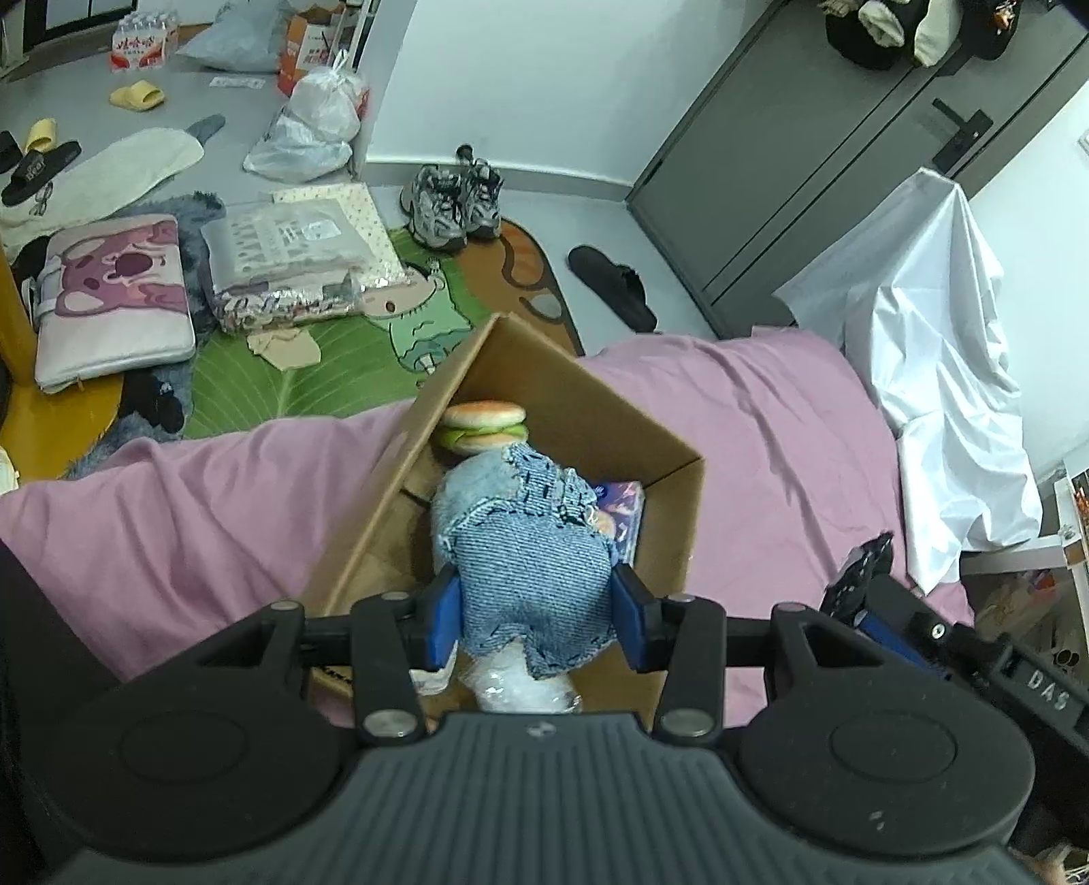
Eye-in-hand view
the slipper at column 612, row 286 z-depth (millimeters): 1129
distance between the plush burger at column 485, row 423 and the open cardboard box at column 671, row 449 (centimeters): 10.7
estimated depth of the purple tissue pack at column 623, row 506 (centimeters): 29.1
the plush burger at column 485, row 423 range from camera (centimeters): 25.8
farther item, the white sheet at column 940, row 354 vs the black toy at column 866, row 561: white sheet
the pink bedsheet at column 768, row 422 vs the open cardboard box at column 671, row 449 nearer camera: open cardboard box
